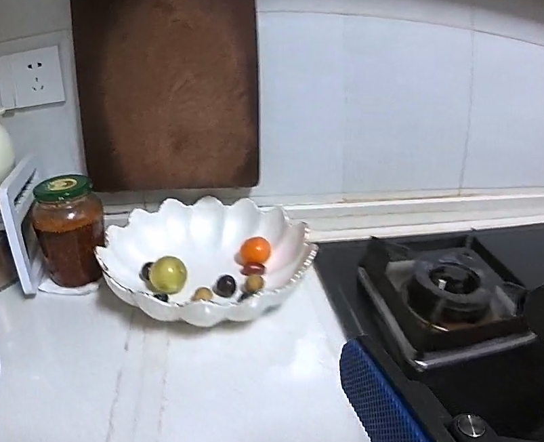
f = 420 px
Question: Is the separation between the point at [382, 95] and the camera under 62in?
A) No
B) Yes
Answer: B

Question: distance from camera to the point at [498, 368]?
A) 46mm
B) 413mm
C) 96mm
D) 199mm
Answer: B

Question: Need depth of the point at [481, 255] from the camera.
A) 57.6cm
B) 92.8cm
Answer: A

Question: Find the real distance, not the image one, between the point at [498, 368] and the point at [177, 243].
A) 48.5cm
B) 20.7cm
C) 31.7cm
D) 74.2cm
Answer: A

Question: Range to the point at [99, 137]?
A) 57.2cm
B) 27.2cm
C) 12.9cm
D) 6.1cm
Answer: A

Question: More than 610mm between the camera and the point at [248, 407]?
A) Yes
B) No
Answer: B

